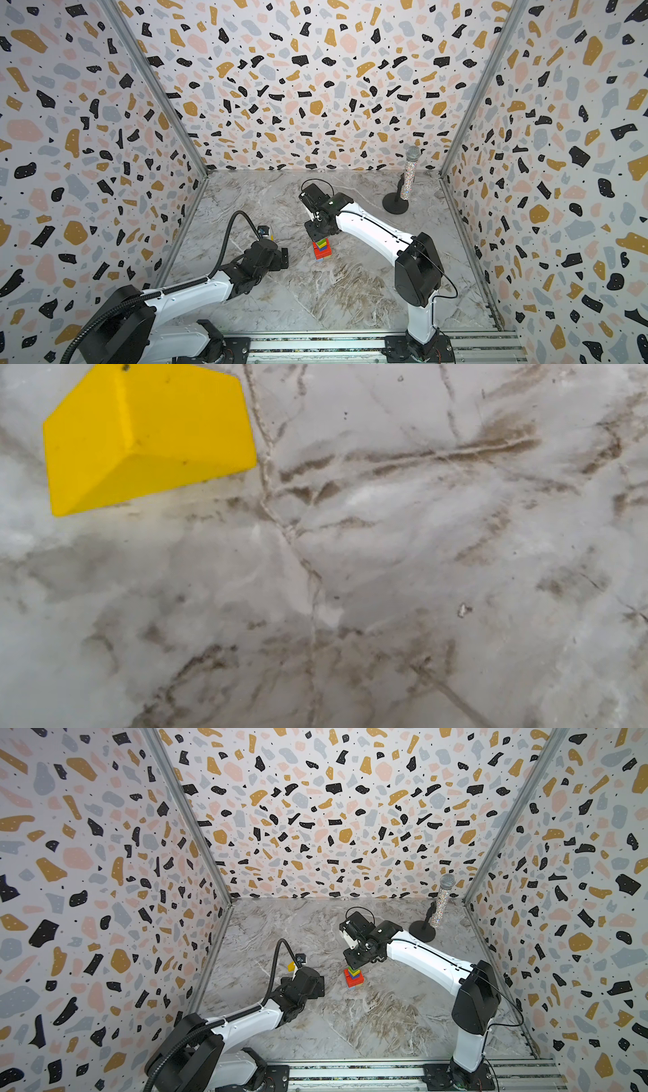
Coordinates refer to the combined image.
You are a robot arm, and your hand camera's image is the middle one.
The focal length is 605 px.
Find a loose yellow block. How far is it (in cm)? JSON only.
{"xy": [148, 426], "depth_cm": 15.2}
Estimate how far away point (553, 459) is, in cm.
18.4
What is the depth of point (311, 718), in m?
0.156
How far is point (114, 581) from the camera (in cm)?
16.4
